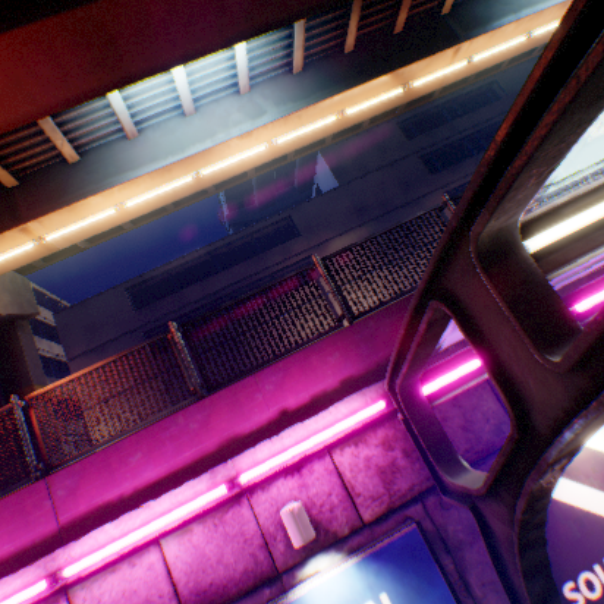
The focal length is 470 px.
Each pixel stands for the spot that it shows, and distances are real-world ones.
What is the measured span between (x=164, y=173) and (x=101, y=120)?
216 cm

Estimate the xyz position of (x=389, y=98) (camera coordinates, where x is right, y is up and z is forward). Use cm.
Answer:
(289, 682, 1510)

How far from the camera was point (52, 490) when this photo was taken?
6307mm

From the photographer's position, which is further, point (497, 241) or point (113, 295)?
point (113, 295)

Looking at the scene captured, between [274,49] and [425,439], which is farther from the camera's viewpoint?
[274,49]

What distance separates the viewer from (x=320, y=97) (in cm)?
1338

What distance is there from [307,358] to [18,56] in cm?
724

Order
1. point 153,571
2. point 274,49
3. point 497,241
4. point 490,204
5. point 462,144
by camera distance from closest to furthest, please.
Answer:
point 490,204, point 497,241, point 153,571, point 274,49, point 462,144

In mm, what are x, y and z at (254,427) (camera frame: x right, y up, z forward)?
(-671, -1661, 6620)

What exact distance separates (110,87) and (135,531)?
8.18m

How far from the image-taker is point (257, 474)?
6.28m

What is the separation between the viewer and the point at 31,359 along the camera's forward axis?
16307 millimetres

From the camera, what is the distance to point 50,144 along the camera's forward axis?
1178cm

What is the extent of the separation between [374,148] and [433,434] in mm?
28423

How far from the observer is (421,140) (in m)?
31.5

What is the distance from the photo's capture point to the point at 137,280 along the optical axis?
92.5ft

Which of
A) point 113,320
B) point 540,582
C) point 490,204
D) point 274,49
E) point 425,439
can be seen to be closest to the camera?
point 490,204

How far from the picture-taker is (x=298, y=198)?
186 ft

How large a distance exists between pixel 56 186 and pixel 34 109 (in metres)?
3.87

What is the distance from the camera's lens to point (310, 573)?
624 cm

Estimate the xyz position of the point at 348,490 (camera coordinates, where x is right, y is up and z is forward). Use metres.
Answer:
(0.58, -2.40, 6.50)

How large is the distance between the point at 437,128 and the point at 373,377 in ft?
96.3

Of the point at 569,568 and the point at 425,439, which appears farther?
the point at 569,568
